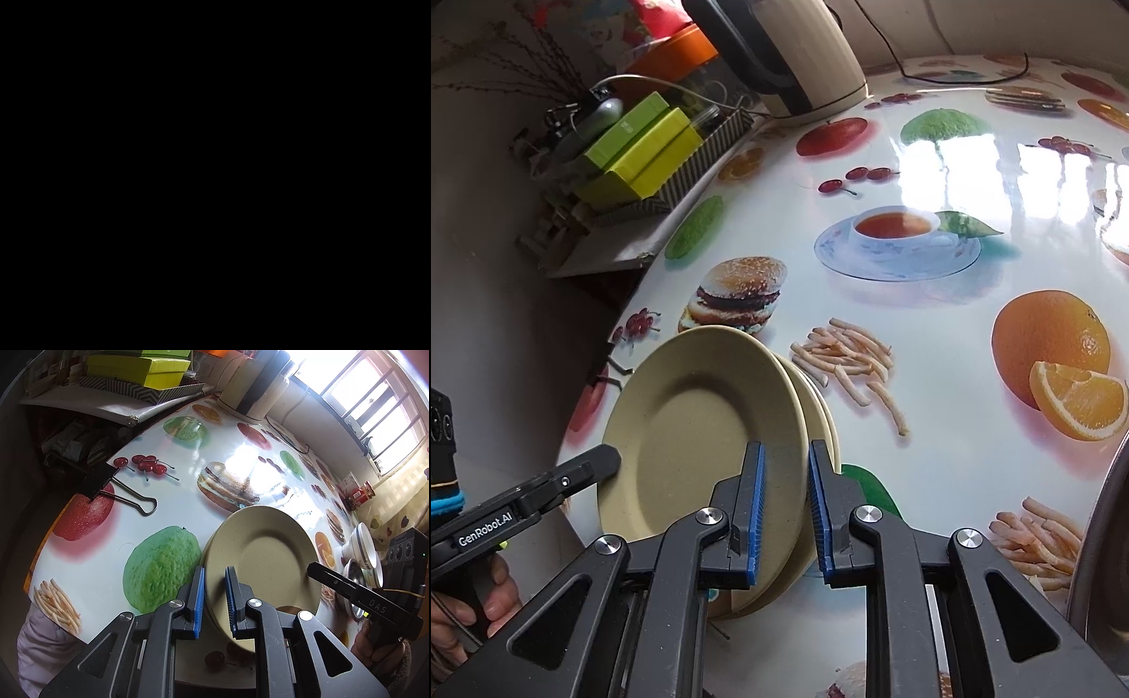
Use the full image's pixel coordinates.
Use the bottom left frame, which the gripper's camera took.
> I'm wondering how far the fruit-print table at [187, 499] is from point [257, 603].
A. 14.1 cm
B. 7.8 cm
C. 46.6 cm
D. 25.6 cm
A. 14.1 cm
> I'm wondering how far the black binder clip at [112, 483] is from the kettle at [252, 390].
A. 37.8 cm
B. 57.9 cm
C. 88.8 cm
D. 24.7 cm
A. 37.8 cm
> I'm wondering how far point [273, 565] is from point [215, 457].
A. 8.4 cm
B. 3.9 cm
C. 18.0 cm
C. 18.0 cm
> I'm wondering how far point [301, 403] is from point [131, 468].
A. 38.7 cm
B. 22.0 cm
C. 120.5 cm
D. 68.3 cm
D. 68.3 cm
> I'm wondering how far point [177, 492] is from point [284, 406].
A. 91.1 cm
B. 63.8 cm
B. 63.8 cm
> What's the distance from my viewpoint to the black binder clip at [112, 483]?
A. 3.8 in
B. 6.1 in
B. 6.1 in
